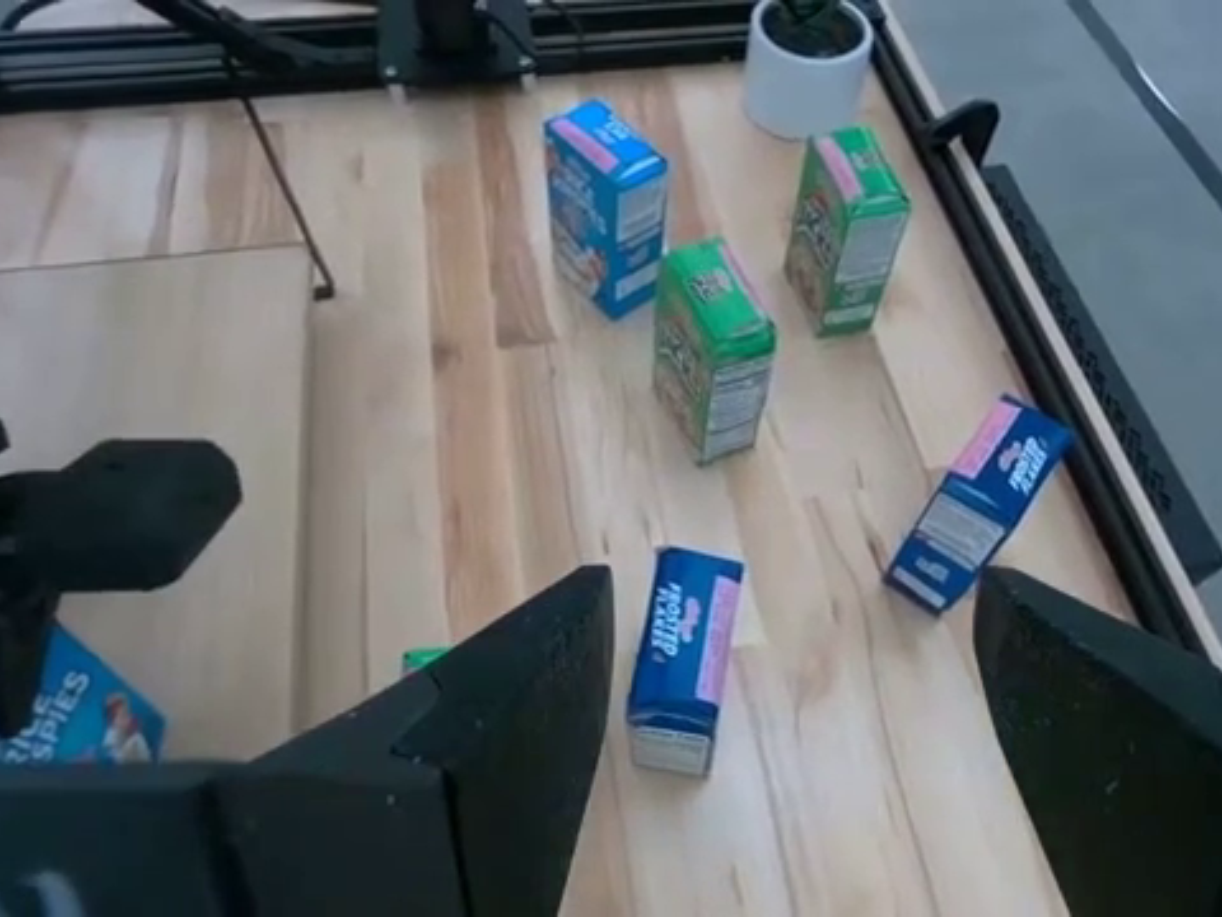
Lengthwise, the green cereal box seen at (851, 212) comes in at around 13.7 centimetres.
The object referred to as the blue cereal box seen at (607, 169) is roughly 13.7 centimetres long.
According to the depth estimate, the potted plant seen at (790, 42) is 66.6 centimetres from the camera.
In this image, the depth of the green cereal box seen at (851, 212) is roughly 49.5 centimetres.
